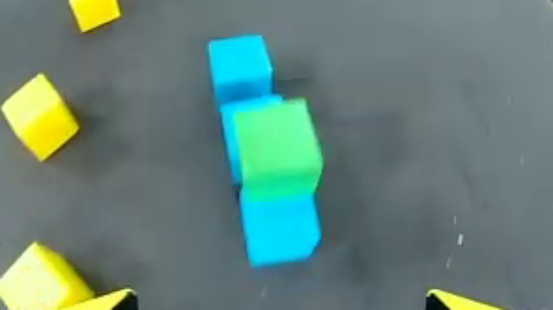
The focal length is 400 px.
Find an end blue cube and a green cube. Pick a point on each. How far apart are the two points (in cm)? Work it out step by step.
End blue cube: pixel (240, 60), depth ~ 20.2 cm
Green cube: pixel (277, 139), depth ~ 14.5 cm
Gap in the image plane ~ 5.0 cm
Depth gap = 20.2 - 14.5 = 5.7 cm
Distance = sqrt(gap in the image plane**2 + depth gap**2) = sqrt(5.0**2 + 5.7**2) = 7.6 cm
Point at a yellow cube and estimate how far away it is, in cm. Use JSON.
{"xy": [36, 111], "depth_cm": 17.7}
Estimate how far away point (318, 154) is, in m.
0.144
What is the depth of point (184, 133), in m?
0.210
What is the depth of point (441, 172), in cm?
20.9
